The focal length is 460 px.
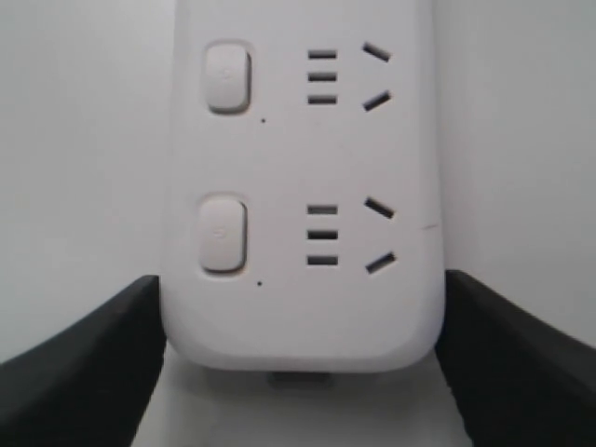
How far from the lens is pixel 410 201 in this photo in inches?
4.42

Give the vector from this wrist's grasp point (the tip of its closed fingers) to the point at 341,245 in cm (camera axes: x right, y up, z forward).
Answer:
(0.9, 2.2, -0.9)

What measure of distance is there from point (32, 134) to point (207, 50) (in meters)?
0.069

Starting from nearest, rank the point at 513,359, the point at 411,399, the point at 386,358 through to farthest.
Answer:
the point at 513,359 < the point at 386,358 < the point at 411,399

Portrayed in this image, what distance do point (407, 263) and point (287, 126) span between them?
0.148 ft

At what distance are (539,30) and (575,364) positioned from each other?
0.119 m

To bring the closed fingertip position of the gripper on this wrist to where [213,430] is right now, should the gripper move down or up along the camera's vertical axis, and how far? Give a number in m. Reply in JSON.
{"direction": "down", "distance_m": 0.033}

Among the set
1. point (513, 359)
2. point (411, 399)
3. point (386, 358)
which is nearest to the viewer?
point (513, 359)

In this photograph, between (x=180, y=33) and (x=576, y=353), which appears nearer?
(x=576, y=353)

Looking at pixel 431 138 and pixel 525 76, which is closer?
pixel 431 138

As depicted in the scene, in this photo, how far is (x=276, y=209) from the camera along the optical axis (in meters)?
0.113

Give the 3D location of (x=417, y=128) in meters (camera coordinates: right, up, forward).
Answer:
(0.031, 0.019, 0.116)

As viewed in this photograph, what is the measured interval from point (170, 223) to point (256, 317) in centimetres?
3.1

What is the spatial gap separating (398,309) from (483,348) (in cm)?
2.5

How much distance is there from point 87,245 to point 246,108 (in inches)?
2.64

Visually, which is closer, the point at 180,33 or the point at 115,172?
the point at 180,33

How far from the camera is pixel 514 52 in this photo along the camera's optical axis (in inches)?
5.91

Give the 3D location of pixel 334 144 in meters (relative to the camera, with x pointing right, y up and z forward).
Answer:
(0.010, 0.015, 0.116)

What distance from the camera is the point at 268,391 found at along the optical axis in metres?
0.133

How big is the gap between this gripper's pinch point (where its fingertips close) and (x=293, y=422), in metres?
0.033

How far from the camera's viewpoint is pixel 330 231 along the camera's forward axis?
0.111m

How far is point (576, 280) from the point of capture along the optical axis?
5.39 inches

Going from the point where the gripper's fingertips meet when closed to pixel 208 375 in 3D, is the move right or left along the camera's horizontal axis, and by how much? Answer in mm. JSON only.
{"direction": "left", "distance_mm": 27}

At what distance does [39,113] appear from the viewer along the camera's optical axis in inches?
5.89

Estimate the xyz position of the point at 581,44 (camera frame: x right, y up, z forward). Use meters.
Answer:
(0.093, 0.052, 0.150)

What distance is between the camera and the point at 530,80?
14.8cm

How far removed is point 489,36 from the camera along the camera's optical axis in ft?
0.497
